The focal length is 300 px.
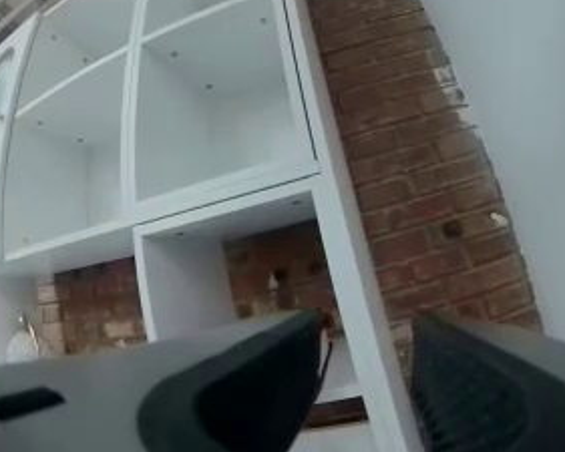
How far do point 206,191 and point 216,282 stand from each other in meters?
0.245

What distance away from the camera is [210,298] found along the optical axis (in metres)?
0.565

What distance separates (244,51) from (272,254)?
432 millimetres

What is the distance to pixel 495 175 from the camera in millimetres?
540

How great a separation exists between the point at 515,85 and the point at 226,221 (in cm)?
50.7

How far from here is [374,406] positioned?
0.322m

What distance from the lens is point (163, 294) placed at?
1.504 ft

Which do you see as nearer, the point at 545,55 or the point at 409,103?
the point at 545,55

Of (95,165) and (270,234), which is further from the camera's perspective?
(95,165)

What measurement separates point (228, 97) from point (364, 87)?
33.0 centimetres

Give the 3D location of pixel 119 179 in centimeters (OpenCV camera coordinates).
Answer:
(-43.0, -10.6, 78.9)

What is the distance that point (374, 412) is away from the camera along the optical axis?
32.1 cm

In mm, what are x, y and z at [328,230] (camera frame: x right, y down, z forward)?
(52, 5, 351)

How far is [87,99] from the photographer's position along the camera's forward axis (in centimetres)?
61.9

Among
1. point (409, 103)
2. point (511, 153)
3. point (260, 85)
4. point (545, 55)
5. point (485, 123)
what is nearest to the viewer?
point (545, 55)

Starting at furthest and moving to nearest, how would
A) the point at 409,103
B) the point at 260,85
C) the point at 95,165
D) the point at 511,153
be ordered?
the point at 95,165
the point at 260,85
the point at 409,103
the point at 511,153

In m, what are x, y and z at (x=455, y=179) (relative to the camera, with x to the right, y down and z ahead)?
(0.365, -0.089, 0.572)

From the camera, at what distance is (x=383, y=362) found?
0.327 m

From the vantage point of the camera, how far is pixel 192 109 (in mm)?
630

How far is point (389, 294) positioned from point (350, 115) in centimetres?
41.1

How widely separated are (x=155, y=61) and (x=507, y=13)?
2.038 ft

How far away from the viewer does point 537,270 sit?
18.20 inches
